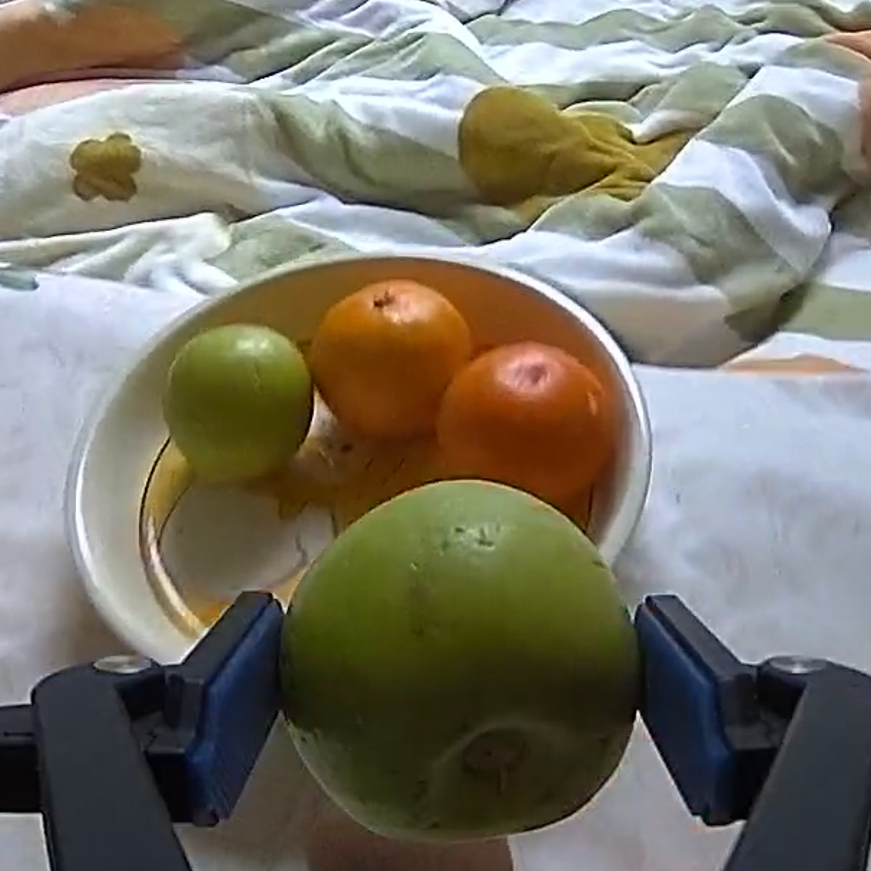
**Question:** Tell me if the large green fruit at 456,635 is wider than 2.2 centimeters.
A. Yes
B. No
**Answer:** A.

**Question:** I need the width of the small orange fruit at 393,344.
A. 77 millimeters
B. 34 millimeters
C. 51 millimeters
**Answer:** C.

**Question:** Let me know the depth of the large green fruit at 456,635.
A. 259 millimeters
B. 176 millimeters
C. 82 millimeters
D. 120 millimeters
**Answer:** D.

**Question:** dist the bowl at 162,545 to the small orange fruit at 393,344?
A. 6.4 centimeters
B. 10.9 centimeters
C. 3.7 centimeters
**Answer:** B.

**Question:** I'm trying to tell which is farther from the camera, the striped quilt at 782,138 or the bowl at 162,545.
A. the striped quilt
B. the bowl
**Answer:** A.

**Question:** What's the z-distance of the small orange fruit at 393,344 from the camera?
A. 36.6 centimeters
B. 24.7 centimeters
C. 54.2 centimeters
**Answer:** A.

